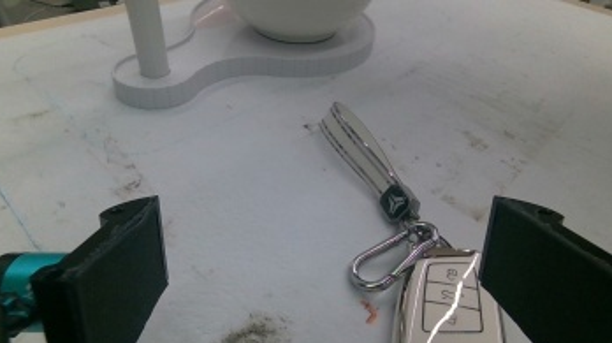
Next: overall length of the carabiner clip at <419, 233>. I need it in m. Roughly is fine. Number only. 0.05
